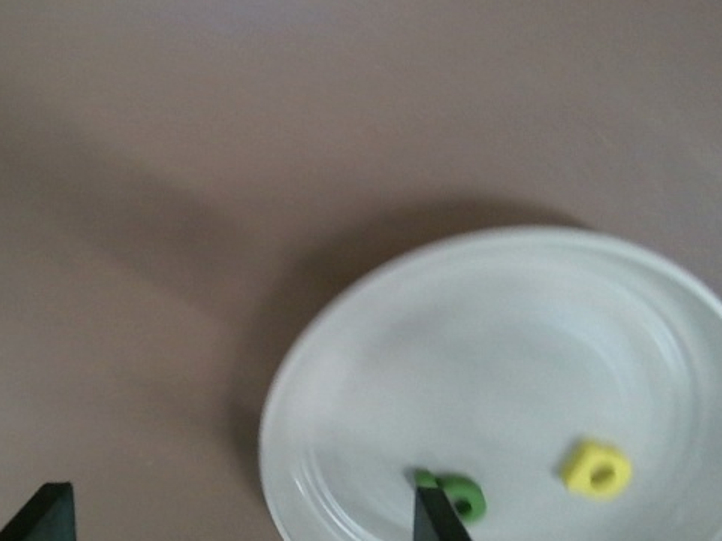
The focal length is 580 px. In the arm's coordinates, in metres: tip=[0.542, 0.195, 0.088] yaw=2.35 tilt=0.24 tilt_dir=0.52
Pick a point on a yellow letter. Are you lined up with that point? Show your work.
Yellow letter: at (595, 468)
Going straight down, the gripper lands at: (274, 354)
Offset right in the picture: about 0.140 m
Offset up in the picture: about -0.049 m
Picture right, in the arm's axes = (cos(yaw), sin(yaw)) = (cos(2.35), sin(2.35)) = (-0.703, 0.711)
Picture up, in the arm's axes = (-sin(yaw), cos(yaw)) = (-0.711, -0.703)
Move = offset right * picture right + offset up * picture up = 0.140 * (-0.703, 0.711) + (-0.049) * (-0.711, -0.703) = (-0.064, 0.134) m
Target = tip + move = (0.542, 0.195) + (-0.064, 0.134) = (0.478, 0.329) m
Length of the move = sqrt((-0.064)^2 + 0.134^2) = 0.148 m
Lined up (within 0.02 m)? 0.148 >= 0.02, so no
